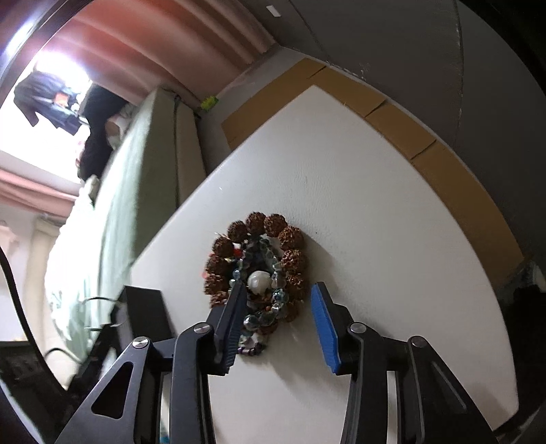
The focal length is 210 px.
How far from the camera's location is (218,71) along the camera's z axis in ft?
3.517

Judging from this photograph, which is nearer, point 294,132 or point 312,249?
point 312,249

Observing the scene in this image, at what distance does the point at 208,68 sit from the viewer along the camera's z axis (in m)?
1.025

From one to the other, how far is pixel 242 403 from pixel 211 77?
1616 mm

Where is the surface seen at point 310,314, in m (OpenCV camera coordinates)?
(0.024, 0.055, 0.139)

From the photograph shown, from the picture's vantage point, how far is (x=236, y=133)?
99.1 centimetres

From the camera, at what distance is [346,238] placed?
13.7 cm

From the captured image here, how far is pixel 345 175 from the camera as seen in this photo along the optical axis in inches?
5.73

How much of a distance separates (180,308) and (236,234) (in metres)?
0.134

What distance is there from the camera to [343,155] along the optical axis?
0.149m

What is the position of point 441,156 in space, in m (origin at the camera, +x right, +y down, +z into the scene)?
(0.485, -0.230, 0.441)

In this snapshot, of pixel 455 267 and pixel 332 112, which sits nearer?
pixel 455 267

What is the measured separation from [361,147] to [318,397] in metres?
0.188

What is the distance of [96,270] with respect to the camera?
0.596 metres

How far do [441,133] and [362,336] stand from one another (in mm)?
678

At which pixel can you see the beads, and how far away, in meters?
[259, 266], 0.160 meters

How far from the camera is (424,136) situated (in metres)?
0.479

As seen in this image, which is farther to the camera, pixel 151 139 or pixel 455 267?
pixel 151 139
